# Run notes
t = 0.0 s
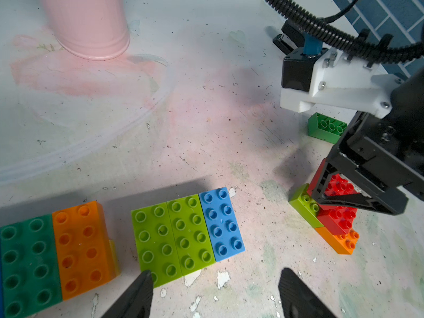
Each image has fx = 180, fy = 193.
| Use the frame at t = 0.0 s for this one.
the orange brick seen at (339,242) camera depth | 22 centimeters |
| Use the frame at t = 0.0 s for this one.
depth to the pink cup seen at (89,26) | 22 centimeters |
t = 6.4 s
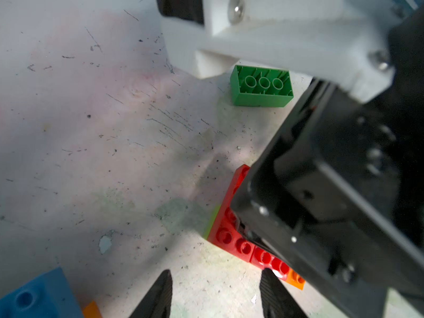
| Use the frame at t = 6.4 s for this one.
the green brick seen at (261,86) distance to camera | 18 centimeters |
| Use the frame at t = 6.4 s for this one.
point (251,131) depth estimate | 19 centimeters |
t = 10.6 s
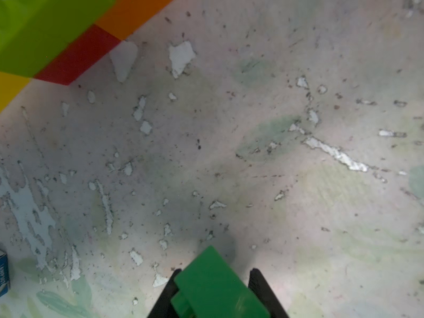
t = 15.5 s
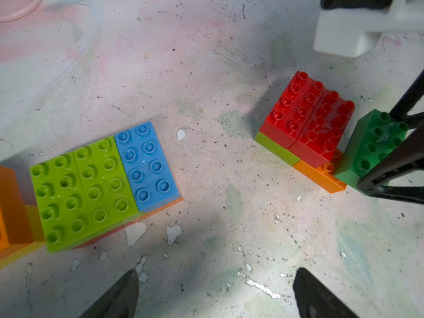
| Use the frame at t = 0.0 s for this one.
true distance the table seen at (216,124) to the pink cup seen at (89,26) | 18 centimeters |
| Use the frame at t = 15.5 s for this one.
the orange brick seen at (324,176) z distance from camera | 16 centimeters |
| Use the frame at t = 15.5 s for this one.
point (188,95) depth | 21 centimeters |
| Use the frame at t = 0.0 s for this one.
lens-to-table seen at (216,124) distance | 27 centimeters |
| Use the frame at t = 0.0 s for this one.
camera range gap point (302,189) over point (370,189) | 11 centimeters |
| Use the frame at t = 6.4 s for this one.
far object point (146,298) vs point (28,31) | Point (28,31) |
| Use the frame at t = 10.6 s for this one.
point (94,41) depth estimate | 10 centimeters |
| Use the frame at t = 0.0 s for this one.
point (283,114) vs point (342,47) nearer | Point (342,47) |
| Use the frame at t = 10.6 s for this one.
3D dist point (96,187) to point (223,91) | 11 centimeters |
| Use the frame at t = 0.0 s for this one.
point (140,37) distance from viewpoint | 29 centimeters |
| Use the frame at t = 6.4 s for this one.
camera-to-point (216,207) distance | 16 centimeters |
